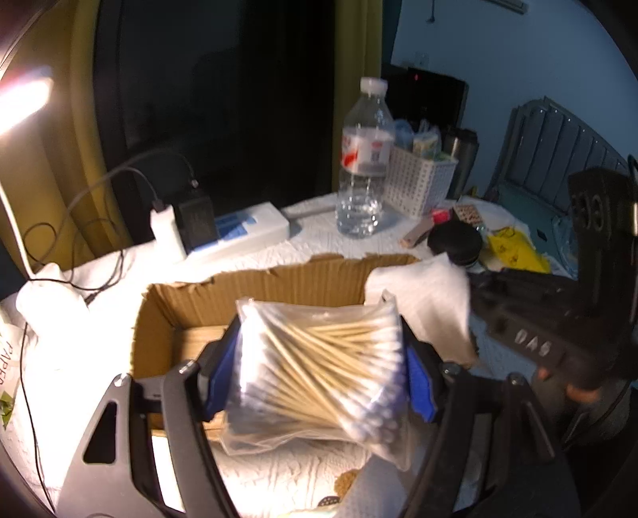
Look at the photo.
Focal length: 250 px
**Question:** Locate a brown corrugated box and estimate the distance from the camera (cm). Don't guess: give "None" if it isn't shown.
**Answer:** <279, 279>, 21.3 centimetres

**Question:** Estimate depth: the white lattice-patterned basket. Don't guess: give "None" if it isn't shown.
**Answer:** about 36.2 centimetres

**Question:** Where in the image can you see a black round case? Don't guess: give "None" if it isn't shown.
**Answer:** <455, 241>

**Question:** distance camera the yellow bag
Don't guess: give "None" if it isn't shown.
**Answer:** about 29.9 centimetres

